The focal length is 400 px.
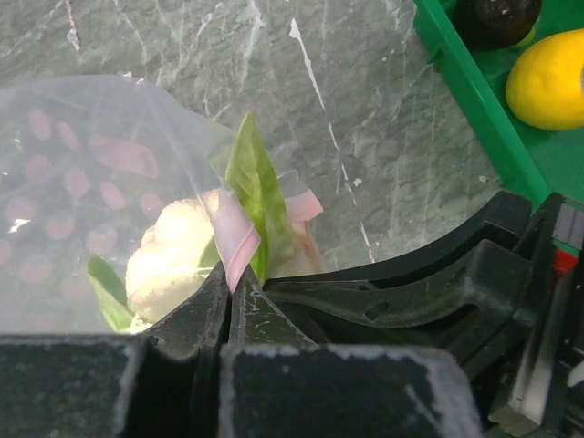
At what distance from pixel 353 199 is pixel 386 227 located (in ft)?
0.131

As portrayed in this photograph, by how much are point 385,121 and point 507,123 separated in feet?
0.338

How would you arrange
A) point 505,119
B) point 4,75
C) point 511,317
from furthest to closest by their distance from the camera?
point 4,75 → point 505,119 → point 511,317

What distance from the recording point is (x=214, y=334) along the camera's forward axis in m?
0.080

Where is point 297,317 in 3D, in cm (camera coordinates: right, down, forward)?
(0.2, 4.1, 16.6)

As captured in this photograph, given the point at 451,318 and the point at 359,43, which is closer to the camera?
the point at 451,318

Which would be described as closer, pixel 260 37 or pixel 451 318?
pixel 451 318

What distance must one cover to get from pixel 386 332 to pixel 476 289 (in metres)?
0.037

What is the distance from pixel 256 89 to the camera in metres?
0.390

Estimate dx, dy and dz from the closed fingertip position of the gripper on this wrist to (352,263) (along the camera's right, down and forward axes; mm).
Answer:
(77, 23, 228)

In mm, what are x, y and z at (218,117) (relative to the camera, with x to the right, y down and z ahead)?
(-74, -102, 390)

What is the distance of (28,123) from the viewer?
15.38 inches

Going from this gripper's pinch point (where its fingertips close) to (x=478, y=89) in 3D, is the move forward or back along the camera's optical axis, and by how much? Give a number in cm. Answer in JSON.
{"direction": "forward", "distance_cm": 17.4}

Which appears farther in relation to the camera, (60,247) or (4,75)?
(4,75)

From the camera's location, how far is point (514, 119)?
0.377 meters

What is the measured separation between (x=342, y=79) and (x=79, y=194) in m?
0.285

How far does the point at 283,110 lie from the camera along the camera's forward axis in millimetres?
388

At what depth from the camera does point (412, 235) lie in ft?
1.233

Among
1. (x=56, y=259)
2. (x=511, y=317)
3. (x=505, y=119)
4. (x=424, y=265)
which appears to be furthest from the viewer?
(x=56, y=259)

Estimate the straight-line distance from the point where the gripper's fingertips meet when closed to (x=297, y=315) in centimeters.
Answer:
3.7

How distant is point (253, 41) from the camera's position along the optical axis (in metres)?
0.394

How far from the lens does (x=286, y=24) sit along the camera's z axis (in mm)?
394

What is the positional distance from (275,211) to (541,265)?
10.3 cm

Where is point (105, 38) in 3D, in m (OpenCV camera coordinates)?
(-0.198, -0.192, 0.399)

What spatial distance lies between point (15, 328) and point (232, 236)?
359 mm

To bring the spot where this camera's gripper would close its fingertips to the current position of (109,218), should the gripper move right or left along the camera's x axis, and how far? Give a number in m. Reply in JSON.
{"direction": "left", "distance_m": 0.162}

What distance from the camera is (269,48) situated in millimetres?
393
